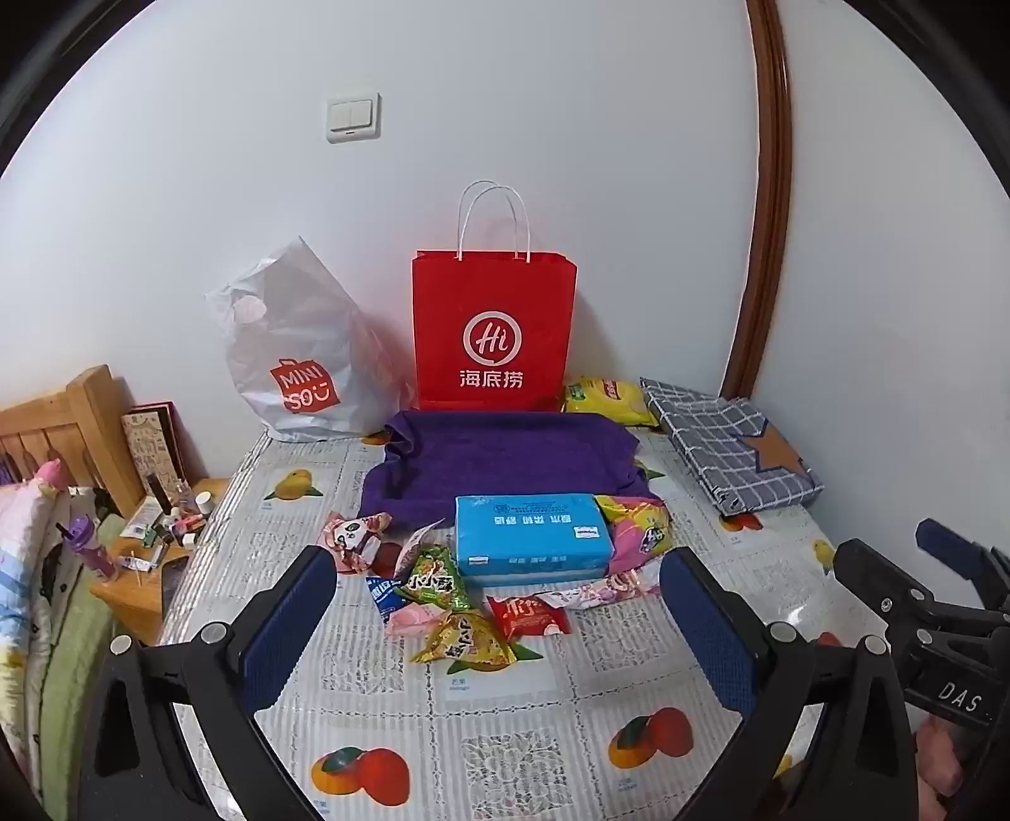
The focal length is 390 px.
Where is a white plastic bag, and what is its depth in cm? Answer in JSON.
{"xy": [307, 360], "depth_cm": 48.5}
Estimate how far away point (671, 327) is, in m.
0.716
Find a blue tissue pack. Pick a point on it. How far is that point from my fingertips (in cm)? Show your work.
Where the fingertips would meet: pixel (497, 540), depth ≈ 13.1 cm
Blue tissue pack: pixel (548, 537), depth ≈ 37.3 cm
Ahead = object depth - fingertip depth = 37.3 - 13.1 = 24.2 cm
Right of the fingertips ≈ 5.0 cm
Down from the fingertips ≈ 6.2 cm
Total distance = sqrt(ahead^2 + right^2 + down^2) = sqrt(24.2^2 + 5.0^2 + 6.2^2) = 25.5 cm
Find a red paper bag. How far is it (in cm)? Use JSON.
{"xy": [492, 314], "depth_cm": 53.4}
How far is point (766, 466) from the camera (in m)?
0.548
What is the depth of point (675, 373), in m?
0.773
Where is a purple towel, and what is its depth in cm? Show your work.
Location: (440, 454)
Opposite edges: (373, 468), (640, 471)
Span in pixels = sqrt((640 - 373)^2 + (471 - 468)^2) = 267 px
True span ≈ 35.2 cm
Depth = focal length * true span / span in pixels = 390 * 35.2 / 267 = 51.4 cm
